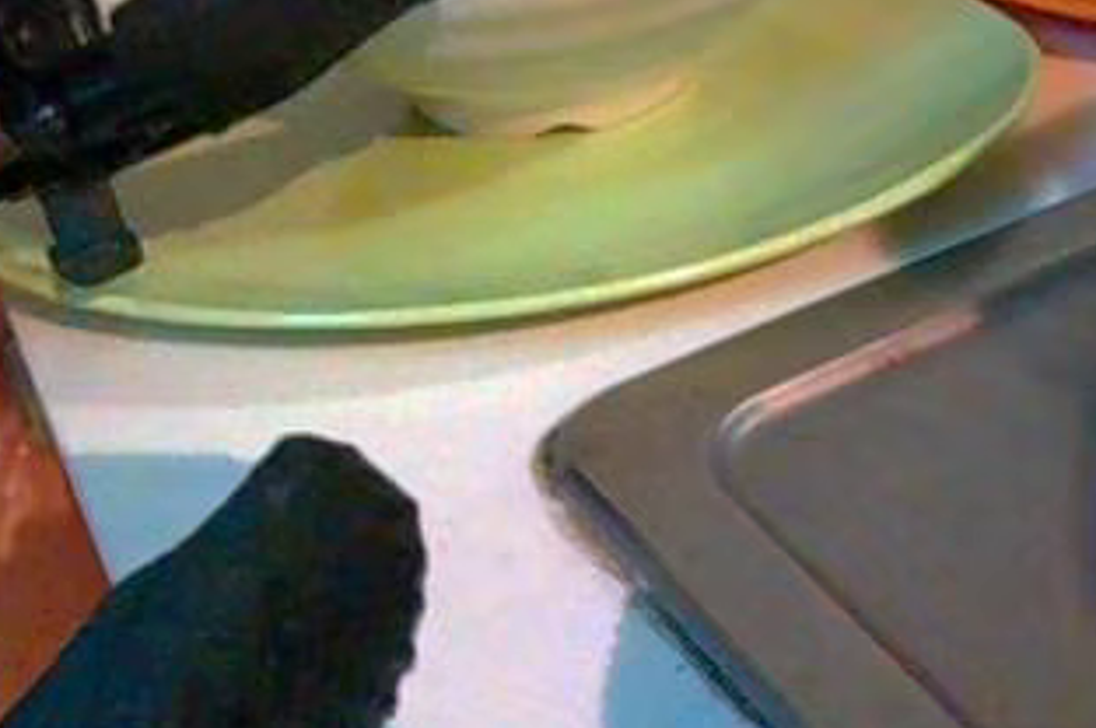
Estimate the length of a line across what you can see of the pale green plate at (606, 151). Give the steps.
True size ≈ 20.6 cm
Endpoints: (58, 303), (1027, 36)
Size in the image = √((1027 - 58)² + (303 - 36)²) = 1005 px
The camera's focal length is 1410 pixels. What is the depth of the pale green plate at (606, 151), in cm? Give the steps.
Depth = focal length × true size / size in the image = 1410 × 20.6 / 1005 = 28.9 cm
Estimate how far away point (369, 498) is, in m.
0.093
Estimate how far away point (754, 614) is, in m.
0.190
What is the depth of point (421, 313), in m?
0.242
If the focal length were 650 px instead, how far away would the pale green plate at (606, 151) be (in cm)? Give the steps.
Depth = focal length × true size / size in the image = 650 × 20.6 / 1005 = 13.3 cm
